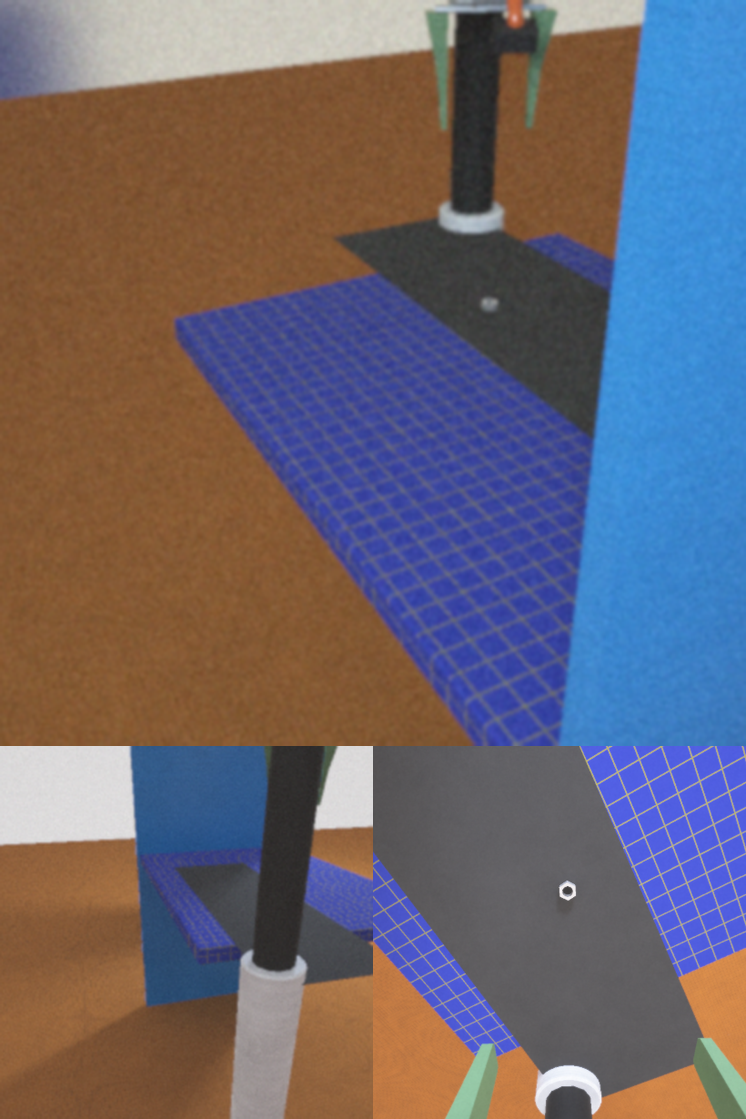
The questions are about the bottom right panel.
I need the approach-axis distance from the fingertips to the nut.
(A) 33cm (B) 55cm (C) 20cm
=> C
In which lateral direction, left or right, does the nut sit relative to the gripper?
(A) right (B) left
=> B
